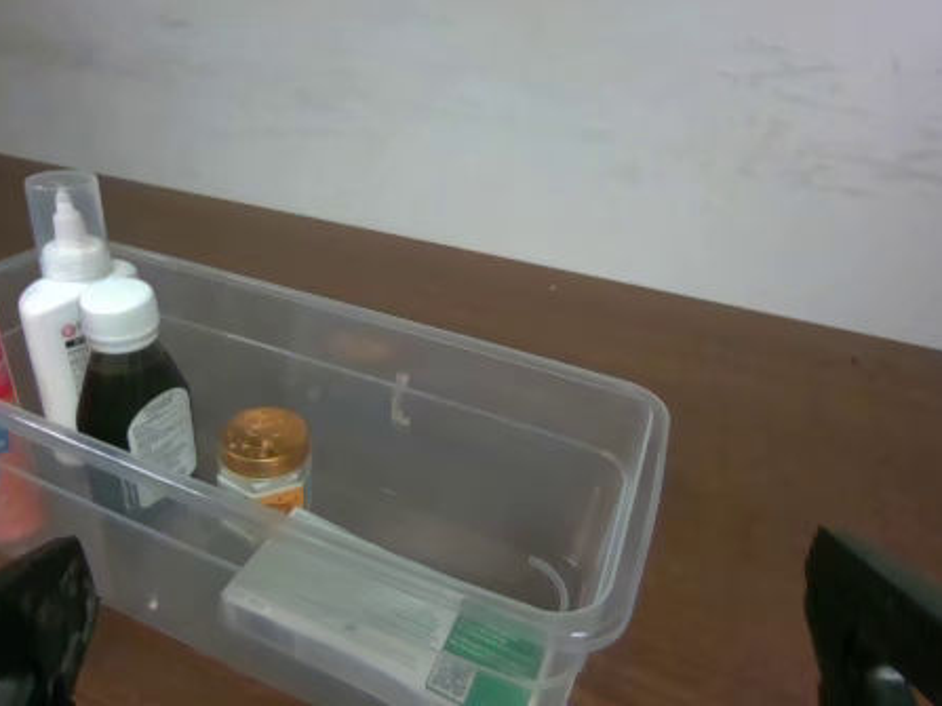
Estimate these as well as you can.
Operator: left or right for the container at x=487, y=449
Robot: Right
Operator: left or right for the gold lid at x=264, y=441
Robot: Left
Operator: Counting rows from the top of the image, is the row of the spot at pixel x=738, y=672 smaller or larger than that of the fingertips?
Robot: Larger
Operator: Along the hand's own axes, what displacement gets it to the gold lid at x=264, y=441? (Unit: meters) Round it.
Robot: 0.07 meters left; 0.11 meters down; 0.19 meters forward
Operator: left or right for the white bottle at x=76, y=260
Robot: Left
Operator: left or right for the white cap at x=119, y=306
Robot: Left
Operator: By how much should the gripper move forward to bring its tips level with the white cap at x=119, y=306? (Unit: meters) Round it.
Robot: 0.18 meters
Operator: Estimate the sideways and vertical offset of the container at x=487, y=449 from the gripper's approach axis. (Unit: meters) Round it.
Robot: 0.03 meters right; 0.11 meters down
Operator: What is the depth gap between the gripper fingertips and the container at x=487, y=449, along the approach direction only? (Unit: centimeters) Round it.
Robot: 18 centimeters
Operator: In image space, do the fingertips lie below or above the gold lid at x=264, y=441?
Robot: Below
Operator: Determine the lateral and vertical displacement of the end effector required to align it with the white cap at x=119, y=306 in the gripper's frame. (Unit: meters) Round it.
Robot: 0.13 meters left; 0.04 meters down
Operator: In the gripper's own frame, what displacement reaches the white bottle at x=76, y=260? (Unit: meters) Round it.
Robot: 0.16 meters left; 0.03 meters down; 0.22 meters forward
